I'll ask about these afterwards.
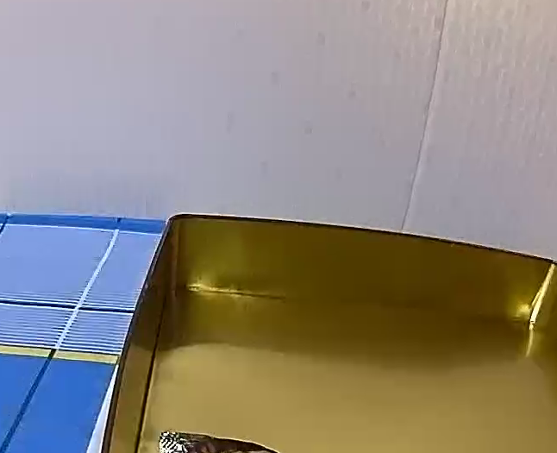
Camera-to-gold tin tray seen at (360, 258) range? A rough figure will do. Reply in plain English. 339 millimeters or so.
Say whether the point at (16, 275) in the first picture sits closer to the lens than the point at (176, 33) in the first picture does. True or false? true
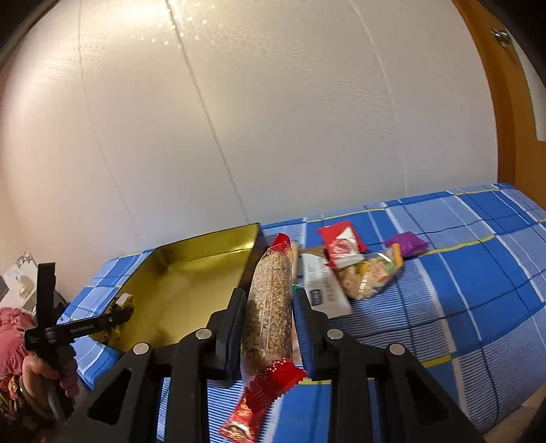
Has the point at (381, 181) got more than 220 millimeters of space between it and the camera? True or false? true
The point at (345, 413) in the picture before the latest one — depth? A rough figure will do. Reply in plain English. The depth is 248 millimeters.
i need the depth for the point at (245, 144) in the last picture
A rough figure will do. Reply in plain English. About 430 millimeters.
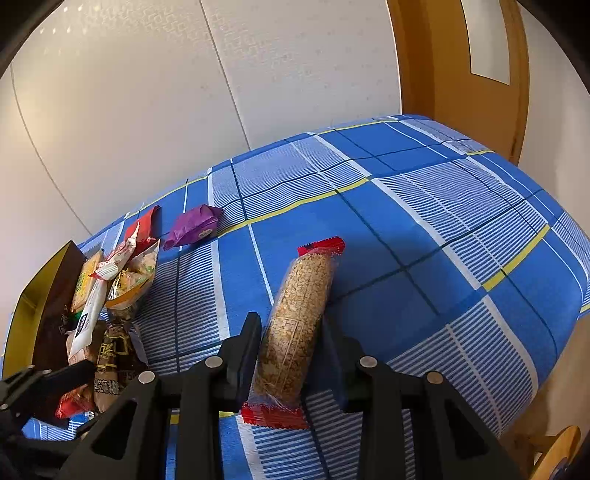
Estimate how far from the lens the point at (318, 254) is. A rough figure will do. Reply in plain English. The camera is 136 millimeters from the point at (318, 254).
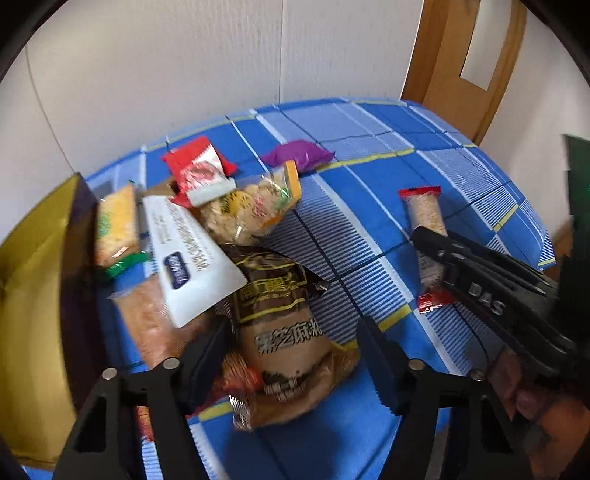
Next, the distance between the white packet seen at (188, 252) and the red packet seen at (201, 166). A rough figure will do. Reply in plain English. It comes to 81 millimeters.
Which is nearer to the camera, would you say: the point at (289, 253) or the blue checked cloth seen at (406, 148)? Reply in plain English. The point at (289, 253) sits closer.
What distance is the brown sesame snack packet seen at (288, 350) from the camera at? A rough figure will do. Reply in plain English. It's roughly 108 millimeters from the lens.
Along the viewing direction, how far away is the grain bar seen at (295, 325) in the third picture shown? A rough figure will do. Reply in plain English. 108 millimeters, roughly.
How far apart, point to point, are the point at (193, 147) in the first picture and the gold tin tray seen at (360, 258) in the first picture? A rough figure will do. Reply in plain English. Best guess: 179 millimeters.
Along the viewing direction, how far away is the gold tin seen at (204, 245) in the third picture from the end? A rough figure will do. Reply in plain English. The camera is 429 millimeters from the gold tin seen at (204, 245) in the third picture from the end.
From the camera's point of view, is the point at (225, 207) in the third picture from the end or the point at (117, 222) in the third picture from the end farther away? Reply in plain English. I think the point at (117, 222) in the third picture from the end.
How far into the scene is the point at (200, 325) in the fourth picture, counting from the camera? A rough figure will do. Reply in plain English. 123 millimeters.
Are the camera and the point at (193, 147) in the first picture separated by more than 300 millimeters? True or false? true
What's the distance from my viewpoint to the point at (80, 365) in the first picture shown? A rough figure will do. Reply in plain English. 254 millimeters, roughly.
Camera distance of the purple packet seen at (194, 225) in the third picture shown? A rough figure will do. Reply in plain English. Somewhere near 188 millimeters.
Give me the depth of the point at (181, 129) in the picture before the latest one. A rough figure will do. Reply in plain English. Roughly 324 millimeters from the viewpoint.
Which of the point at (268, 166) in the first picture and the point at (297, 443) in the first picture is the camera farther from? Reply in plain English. Looks like the point at (268, 166) in the first picture.
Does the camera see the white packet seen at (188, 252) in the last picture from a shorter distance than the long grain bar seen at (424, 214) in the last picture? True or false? true
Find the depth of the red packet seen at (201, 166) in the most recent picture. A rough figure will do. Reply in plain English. Depth: 167 millimeters.
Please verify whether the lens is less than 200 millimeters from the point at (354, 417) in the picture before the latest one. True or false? true
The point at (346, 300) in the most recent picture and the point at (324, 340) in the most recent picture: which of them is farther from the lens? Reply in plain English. The point at (346, 300) in the most recent picture, it's more distant.
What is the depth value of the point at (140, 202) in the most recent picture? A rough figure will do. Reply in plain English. Its depth is about 195 millimeters.
